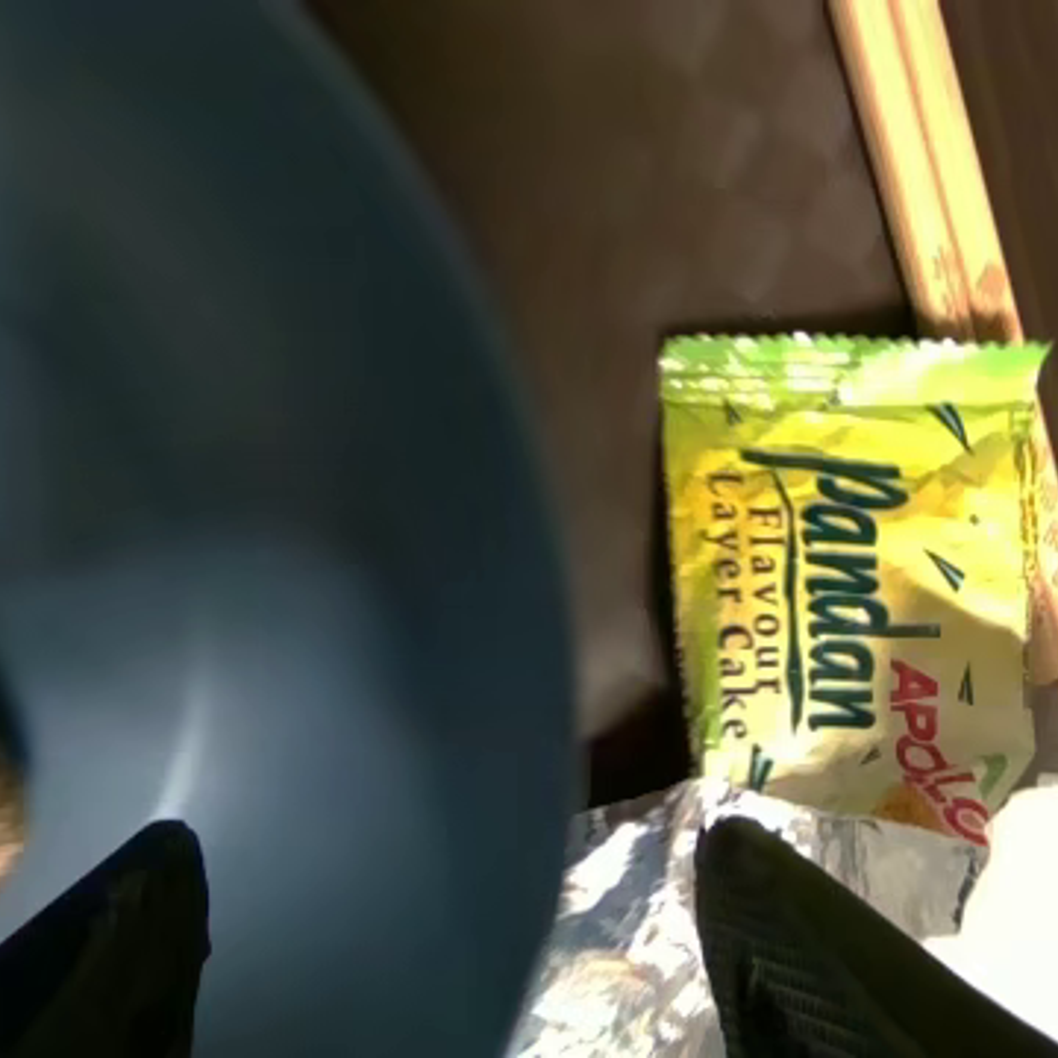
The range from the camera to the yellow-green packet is 14.3 cm.
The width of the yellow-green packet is 5.4 cm.
